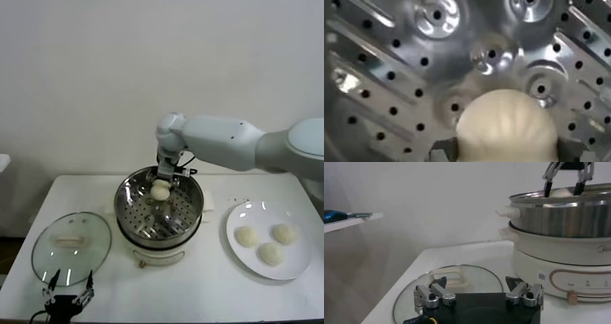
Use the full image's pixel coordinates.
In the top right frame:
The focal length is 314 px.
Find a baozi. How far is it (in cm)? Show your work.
Position in the image: (505, 133)
Opposite edges: (456, 132), (557, 132)
Size in pixels = 557 - 456 = 101 px
Actual size ~ 7.0 cm
Distance = focal length * actual size / size in pixels = 314 * 7.0 / 101 = 21.8 cm
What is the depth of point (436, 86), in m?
0.245
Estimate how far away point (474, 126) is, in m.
0.215
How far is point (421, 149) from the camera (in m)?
0.260
